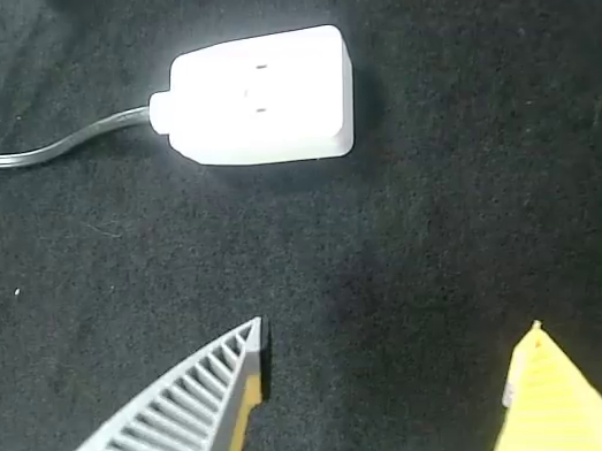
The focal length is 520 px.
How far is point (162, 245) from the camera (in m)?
0.143
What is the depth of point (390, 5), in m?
0.131
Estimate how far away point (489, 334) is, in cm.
11.5
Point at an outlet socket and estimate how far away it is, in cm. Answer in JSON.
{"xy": [259, 94], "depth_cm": 11.9}
